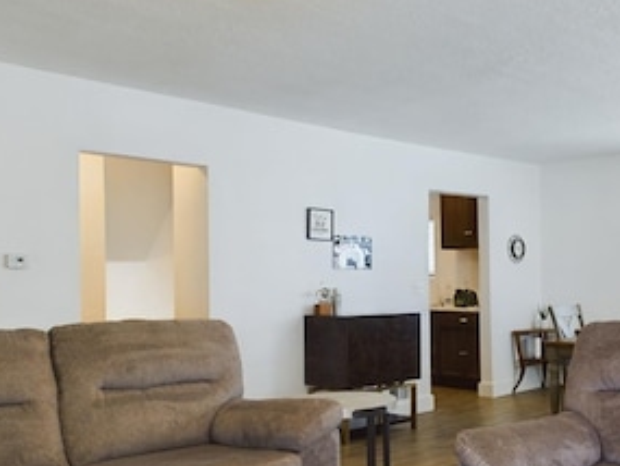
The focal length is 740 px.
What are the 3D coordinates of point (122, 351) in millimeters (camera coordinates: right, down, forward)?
(-775, 506, 3377)

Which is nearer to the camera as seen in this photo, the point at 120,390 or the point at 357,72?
the point at 120,390

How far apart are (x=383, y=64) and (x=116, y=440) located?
2422mm

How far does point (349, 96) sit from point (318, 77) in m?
0.50

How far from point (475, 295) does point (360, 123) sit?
9.97 feet

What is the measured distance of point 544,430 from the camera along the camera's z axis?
270 centimetres

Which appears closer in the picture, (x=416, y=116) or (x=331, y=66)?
(x=331, y=66)

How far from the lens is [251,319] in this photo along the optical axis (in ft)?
18.3

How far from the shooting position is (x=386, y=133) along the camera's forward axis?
6285 millimetres

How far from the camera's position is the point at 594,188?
7.39m

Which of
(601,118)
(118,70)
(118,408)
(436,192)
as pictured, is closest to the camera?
(118,408)

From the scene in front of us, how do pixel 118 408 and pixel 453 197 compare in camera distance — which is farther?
pixel 453 197

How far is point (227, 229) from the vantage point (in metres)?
5.47

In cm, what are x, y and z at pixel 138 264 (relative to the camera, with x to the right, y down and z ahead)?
(-150, 28, 707)

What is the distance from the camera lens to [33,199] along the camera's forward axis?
4.69 metres

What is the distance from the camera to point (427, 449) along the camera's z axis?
5176 mm

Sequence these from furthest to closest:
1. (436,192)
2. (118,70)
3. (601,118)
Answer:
(436,192)
(601,118)
(118,70)

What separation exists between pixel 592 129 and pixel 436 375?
3.46 meters

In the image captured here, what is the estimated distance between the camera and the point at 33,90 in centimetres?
471

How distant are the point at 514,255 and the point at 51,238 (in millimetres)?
4652

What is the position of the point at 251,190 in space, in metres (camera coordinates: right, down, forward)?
(-0.40, -0.32, 5.63)

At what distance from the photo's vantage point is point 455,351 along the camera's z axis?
7.84 meters

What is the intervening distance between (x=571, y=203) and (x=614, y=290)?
106 centimetres
